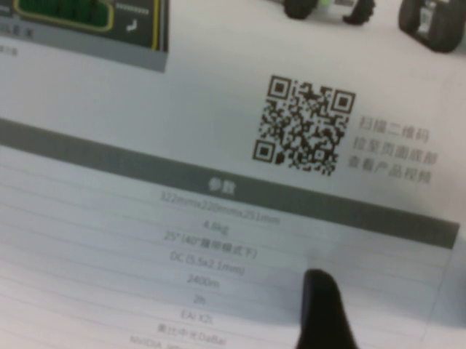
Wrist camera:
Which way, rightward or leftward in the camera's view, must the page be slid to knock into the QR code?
rightward
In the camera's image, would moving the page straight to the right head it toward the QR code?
yes
